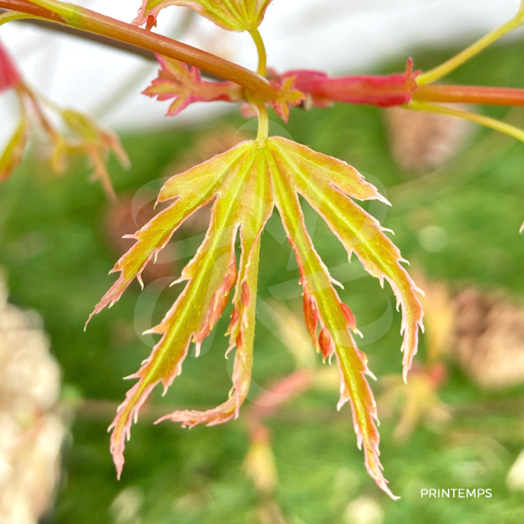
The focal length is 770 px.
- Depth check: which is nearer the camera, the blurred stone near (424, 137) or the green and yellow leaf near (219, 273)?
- The green and yellow leaf is nearer.
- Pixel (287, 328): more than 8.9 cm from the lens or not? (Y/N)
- Y
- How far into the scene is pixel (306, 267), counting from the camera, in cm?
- I'd estimate 10.7 cm.
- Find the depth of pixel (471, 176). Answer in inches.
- Depth: 9.1 in.
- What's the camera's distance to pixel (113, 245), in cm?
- About 22.8 cm.
